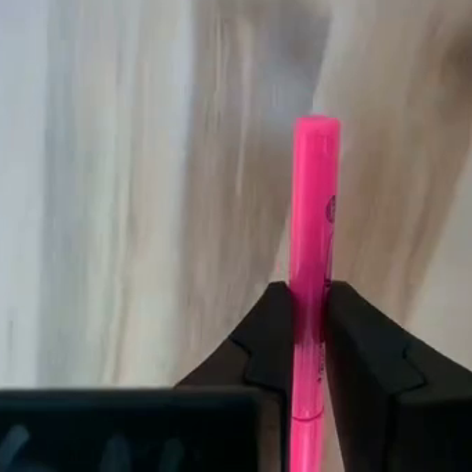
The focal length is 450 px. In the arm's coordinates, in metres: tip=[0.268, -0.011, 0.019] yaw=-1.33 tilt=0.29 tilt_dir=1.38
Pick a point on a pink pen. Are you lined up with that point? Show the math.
Pink pen: pixel (313, 208)
Spot straight below the gripper: (329, 269)
Error right in the picture ~ 0.002 m
Error up in the picture ~ 0.025 m
Picture right, in the arm's axes = (cos(yaw), sin(yaw)) = (cos(-1.33), sin(-1.33)) = (0.238, -0.971)
Picture up, in the arm's axes = (-sin(yaw), cos(yaw)) = (0.971, 0.238)
Move = error right * picture right + error up * picture up = 0.002 * (0.238, -0.971) + 0.025 * (0.971, 0.238) = (0.025, 0.004) m
New position = tip + move = (0.268, -0.011) + (0.025, 0.004) = (0.293, -0.007) m
Distance to move = sqrt(0.025**2 + 0.004**2) = 0.025 m
Lined up (within 0.02 m)? 0.025 >= 0.02, so no
